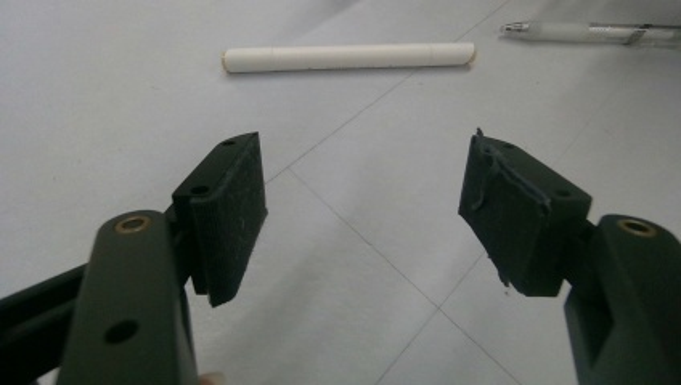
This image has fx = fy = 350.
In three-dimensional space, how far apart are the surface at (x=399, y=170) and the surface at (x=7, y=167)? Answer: roughly 183 millimetres
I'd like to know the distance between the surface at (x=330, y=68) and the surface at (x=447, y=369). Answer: roughly 161 millimetres
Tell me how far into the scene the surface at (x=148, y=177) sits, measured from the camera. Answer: roughly 162 millimetres
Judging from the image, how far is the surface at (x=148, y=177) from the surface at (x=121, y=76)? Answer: roughly 73 millimetres
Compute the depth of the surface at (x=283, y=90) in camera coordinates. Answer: roughly 193 millimetres
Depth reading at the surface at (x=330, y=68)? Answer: roughly 199 millimetres
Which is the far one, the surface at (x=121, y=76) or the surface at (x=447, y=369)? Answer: the surface at (x=121, y=76)
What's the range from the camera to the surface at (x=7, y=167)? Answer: roughly 160 millimetres
